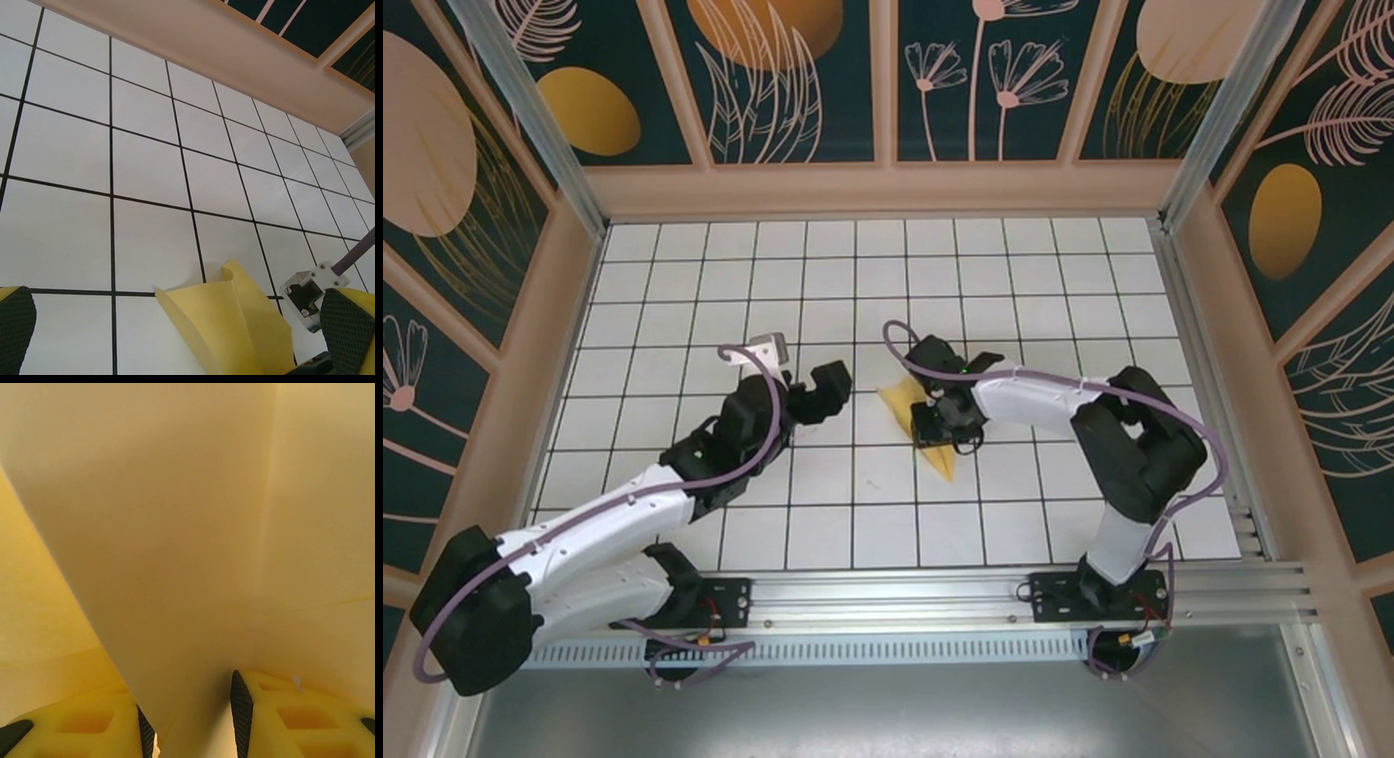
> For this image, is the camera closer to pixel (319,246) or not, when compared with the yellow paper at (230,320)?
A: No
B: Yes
A
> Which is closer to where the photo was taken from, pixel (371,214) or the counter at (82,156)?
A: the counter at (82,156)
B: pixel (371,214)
A
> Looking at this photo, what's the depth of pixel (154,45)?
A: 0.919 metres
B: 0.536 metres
B
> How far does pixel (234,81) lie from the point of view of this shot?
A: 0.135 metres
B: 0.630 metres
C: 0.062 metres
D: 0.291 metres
B
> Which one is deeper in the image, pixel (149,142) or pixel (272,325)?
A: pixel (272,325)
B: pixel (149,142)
B
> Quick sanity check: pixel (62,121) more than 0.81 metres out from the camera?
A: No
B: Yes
A
